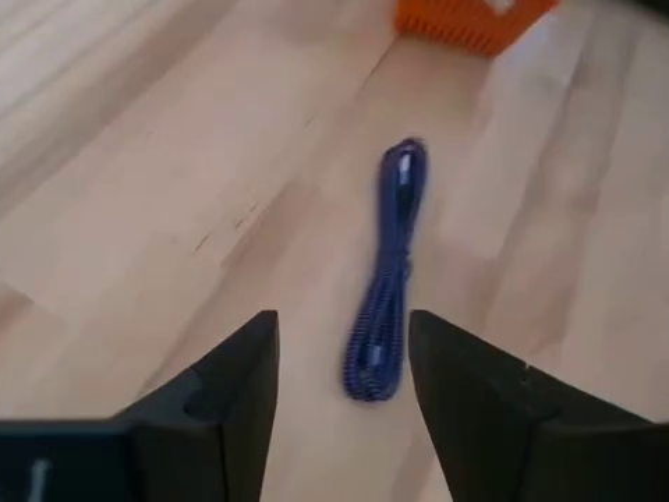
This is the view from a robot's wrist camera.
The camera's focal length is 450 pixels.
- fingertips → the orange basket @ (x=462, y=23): 312 mm
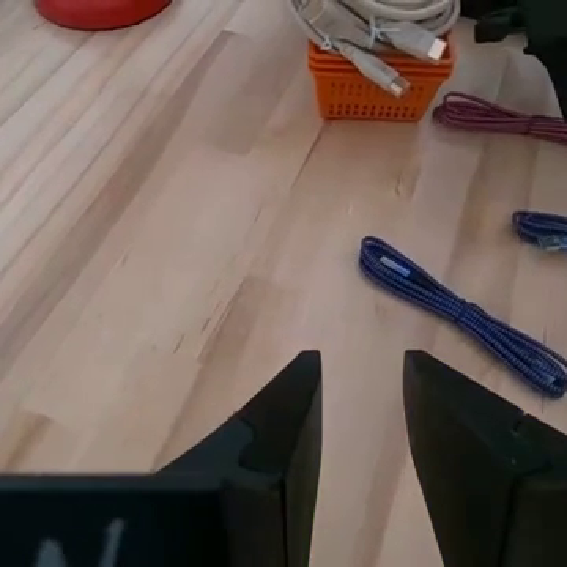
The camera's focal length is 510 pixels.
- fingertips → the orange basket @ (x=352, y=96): 359 mm
